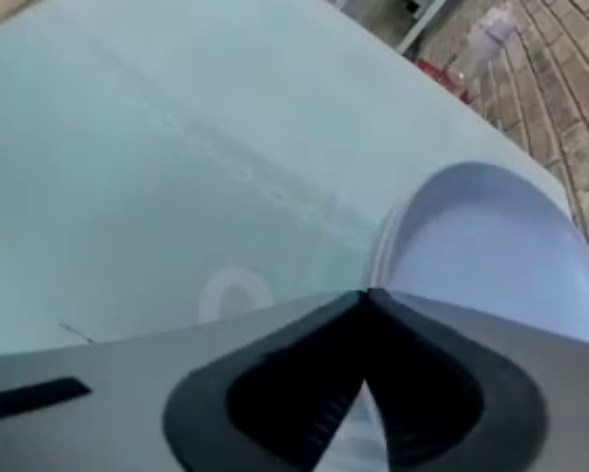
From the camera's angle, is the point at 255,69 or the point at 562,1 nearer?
the point at 255,69

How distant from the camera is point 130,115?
18.0 cm

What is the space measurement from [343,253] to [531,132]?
21.50 inches

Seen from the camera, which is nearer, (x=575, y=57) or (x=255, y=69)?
(x=255, y=69)

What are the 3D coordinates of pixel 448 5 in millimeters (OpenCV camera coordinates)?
(998, -1520, 1561)

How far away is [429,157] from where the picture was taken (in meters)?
0.267

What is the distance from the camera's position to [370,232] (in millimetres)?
215

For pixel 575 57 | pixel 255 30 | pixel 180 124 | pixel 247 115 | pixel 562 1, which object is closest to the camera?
pixel 180 124

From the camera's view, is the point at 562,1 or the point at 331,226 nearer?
the point at 331,226

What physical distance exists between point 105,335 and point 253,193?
10.8 cm

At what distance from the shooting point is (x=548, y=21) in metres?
0.513

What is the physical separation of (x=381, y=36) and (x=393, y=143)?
1.914m

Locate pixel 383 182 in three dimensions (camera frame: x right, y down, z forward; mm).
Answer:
(67, -39, 234)

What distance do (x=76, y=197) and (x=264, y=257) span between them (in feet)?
0.344

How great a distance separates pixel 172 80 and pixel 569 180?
1.745 feet

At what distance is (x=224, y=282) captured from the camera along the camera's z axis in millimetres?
174

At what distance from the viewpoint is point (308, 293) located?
0.186 m

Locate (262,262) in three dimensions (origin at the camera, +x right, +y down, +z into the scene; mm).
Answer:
(-18, 15, 184)

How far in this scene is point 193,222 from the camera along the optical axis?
17.7 centimetres

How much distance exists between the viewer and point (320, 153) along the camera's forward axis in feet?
0.734

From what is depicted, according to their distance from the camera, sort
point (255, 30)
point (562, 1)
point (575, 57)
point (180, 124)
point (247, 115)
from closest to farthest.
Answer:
point (180, 124), point (247, 115), point (255, 30), point (575, 57), point (562, 1)

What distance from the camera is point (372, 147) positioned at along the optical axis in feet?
0.807

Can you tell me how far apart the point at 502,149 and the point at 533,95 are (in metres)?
0.354
